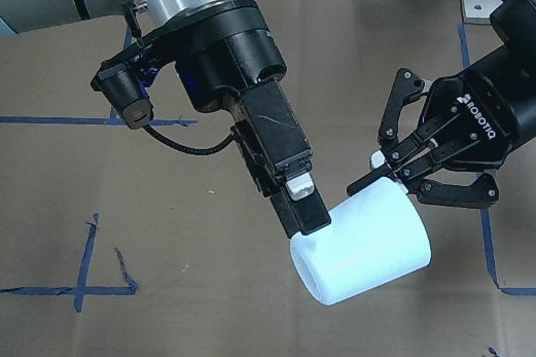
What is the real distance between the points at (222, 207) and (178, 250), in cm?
7.8
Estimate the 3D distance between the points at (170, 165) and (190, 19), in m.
0.460
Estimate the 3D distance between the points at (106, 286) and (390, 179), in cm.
46.1
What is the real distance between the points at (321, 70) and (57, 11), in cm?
46.6
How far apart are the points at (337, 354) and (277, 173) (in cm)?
39.7
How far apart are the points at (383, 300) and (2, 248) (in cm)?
46.2
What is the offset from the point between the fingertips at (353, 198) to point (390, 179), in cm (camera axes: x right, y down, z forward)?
2.7, -1.4, -1.4
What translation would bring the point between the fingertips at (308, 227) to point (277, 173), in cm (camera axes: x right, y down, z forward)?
-1.7, -4.0, -5.7
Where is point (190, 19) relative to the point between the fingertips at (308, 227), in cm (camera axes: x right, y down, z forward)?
-8.0, -14.7, -3.4
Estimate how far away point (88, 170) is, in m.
0.919
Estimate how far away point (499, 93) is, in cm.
53.0
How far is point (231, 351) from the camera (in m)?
0.809
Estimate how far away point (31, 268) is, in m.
0.850
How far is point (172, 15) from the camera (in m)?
0.505
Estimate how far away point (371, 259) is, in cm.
51.6
